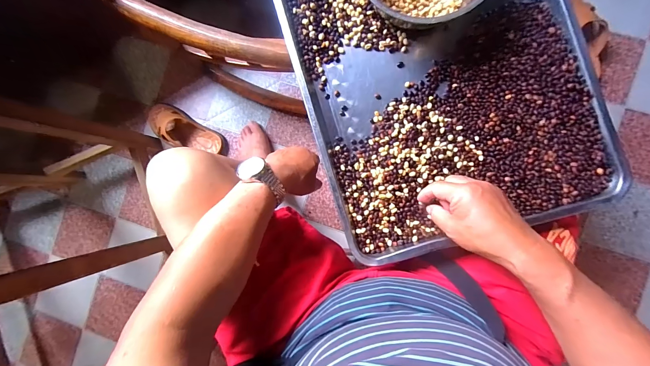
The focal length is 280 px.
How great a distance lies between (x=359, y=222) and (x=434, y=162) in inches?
5.58

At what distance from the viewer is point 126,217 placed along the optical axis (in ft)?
2.978

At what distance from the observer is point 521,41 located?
40.5cm

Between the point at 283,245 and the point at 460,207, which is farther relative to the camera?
the point at 283,245

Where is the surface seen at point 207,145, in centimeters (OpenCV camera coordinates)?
(-36.0, -11.6, 86.0)

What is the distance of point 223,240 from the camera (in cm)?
31.9

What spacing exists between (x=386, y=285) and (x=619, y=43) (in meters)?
0.974

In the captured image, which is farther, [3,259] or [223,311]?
[3,259]

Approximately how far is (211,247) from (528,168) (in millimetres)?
430

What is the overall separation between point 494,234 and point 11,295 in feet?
2.228

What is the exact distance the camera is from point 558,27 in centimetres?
39.9

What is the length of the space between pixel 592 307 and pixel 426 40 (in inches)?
15.31

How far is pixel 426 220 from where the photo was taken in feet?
1.394

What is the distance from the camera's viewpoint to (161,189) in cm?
37.6

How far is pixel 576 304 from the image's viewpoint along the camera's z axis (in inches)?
11.08

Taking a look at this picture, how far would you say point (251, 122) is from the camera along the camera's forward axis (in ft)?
2.788

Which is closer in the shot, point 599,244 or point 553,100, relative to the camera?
point 553,100

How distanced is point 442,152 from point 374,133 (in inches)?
4.05

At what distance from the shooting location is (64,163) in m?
0.851

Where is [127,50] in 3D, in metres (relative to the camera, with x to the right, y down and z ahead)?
(-0.622, -0.418, 0.886)

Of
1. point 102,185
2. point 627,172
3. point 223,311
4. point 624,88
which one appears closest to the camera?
point 223,311

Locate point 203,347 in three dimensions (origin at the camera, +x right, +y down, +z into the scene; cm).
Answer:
(-12.5, 16.8, 28.8)

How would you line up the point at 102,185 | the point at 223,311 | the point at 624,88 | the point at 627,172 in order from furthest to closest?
1. the point at 102,185
2. the point at 624,88
3. the point at 627,172
4. the point at 223,311
